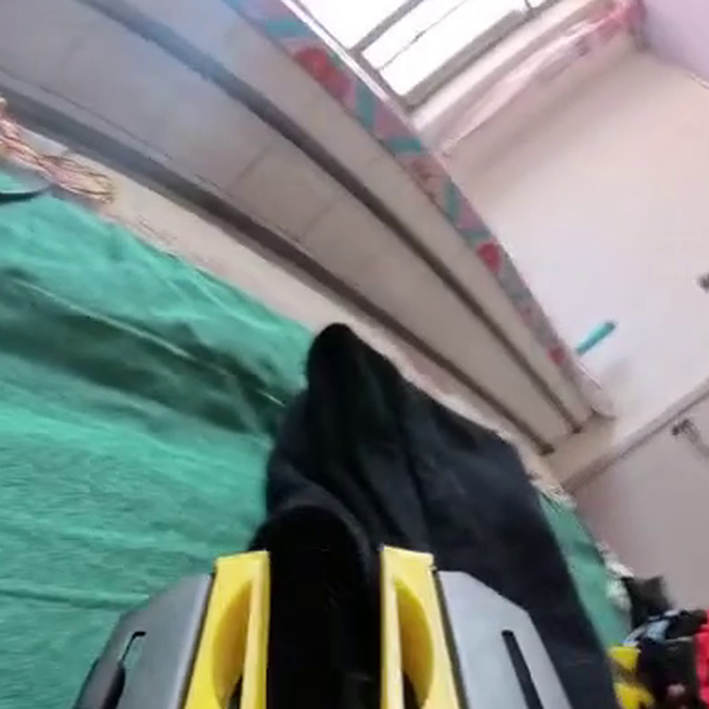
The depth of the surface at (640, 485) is 306.2 centimeters.
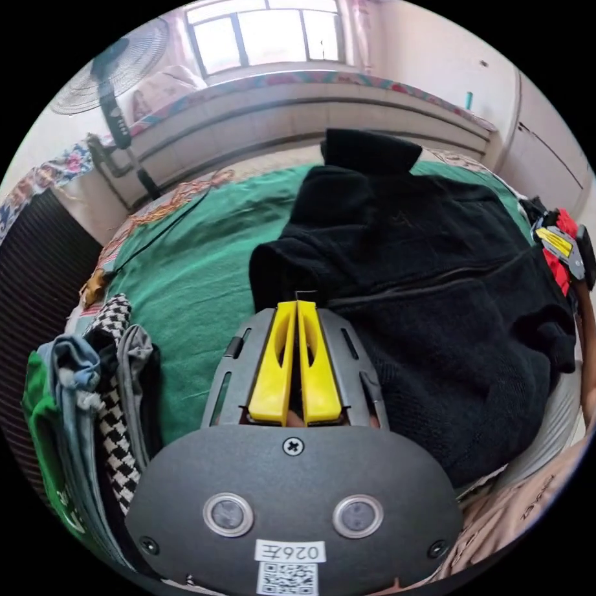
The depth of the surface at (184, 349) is 29.3 centimeters.
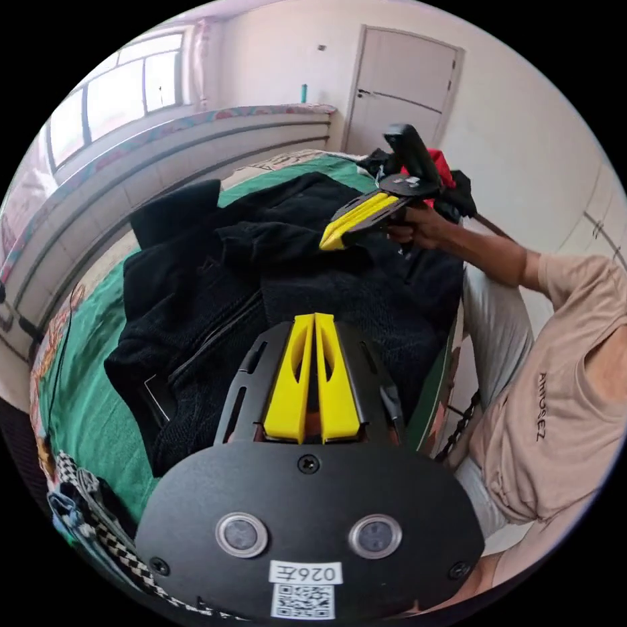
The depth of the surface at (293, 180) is 65.2 centimeters.
